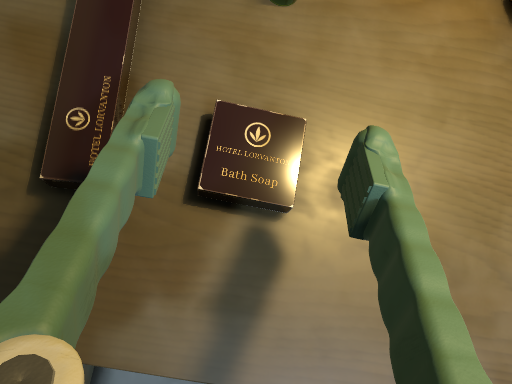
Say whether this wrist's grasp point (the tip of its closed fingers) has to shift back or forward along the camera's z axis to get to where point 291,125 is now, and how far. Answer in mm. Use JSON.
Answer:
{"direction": "forward", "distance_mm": 63}

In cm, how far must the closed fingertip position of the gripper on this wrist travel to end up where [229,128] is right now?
6.2

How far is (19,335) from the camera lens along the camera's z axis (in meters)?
0.075

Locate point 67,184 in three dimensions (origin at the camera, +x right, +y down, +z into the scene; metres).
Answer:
(-0.099, -0.004, 0.221)

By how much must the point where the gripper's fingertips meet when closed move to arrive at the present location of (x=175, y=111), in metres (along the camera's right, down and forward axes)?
(-0.034, -0.010, -0.013)

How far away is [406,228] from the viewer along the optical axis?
127mm

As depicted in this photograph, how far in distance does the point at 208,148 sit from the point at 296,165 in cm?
4.9

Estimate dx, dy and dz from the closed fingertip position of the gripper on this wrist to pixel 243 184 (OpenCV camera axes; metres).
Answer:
(-0.010, 0.017, 0.052)

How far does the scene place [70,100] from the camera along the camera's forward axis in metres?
0.224

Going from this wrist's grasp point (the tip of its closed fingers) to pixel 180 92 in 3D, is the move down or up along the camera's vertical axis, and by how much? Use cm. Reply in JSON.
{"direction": "up", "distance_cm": 3.9}

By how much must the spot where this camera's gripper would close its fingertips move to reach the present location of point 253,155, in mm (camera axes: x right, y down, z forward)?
(-4, 1, 56)

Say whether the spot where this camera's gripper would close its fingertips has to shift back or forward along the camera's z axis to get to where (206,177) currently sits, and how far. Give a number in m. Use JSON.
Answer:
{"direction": "forward", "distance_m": 0.050}

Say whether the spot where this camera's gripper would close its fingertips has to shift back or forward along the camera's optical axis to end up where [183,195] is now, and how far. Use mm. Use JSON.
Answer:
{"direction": "forward", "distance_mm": 64}

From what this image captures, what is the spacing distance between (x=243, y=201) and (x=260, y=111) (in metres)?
0.052

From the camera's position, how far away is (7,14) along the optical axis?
0.822ft

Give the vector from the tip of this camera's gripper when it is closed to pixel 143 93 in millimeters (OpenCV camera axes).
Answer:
(-44, -15, -21)

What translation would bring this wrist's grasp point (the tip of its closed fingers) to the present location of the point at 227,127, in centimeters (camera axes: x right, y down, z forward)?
(-1.9, -1.5, 5.8)

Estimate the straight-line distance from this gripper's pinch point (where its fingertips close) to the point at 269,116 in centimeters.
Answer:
6.7

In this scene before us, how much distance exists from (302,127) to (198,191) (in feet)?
0.227

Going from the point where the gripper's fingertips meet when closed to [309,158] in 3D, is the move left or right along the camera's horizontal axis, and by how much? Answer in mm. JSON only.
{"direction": "right", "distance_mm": 29}
